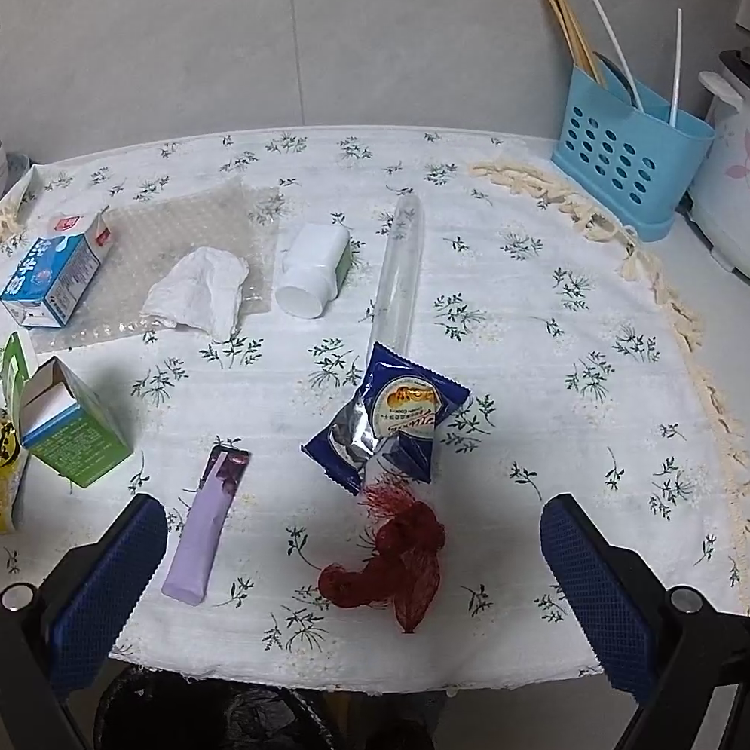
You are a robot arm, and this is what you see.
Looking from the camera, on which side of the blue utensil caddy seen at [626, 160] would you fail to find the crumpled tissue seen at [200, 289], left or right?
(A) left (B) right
(B)
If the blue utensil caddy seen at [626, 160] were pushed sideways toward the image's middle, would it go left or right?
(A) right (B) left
(B)
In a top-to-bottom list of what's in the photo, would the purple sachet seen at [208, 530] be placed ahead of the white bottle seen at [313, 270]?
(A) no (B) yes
(A)
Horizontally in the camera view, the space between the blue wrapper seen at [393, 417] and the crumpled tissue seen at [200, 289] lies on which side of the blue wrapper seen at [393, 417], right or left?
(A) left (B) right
(A)
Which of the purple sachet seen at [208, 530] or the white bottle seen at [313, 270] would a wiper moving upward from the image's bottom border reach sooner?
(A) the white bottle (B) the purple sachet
(B)
